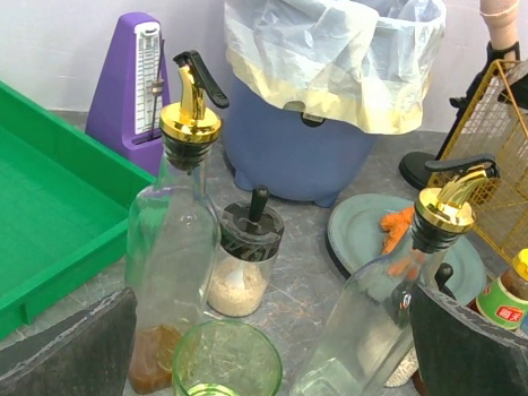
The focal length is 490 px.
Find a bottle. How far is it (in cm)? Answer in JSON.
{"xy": [174, 223], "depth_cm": 31.1}
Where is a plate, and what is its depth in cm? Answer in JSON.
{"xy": [354, 232], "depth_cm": 65.2}
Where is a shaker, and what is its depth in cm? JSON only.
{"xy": [250, 223], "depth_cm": 45.7}
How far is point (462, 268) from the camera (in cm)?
65.2
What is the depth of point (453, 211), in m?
0.277
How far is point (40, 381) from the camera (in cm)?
8.8
